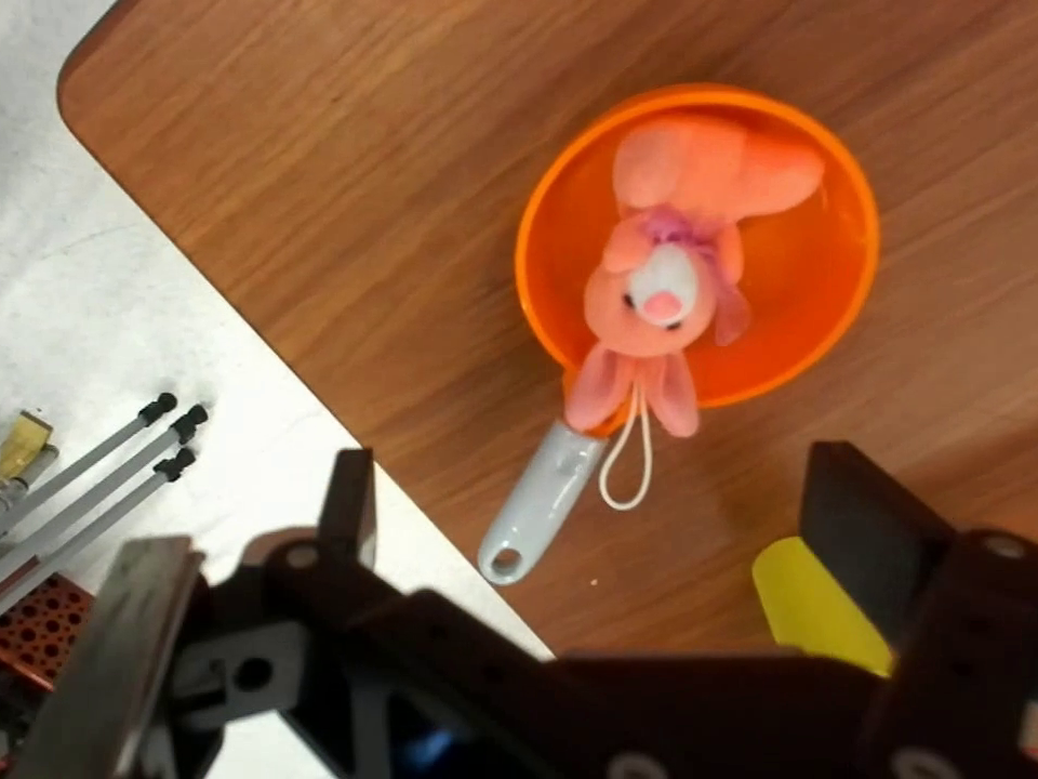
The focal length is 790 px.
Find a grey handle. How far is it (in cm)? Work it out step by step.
Pixel: (559, 472)
Edges: (512, 490), (563, 520)
Span in pixels = √((563 − 512)² + (520 − 490)²) = 59 px
Real span ≈ 2.0 cm
Distance = focal length × real span ÷ span in pixels = 790 × 2.0 ÷ 59 = 26.8 cm
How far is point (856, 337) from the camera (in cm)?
24.9
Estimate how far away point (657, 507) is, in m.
0.289
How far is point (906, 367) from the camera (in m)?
0.251
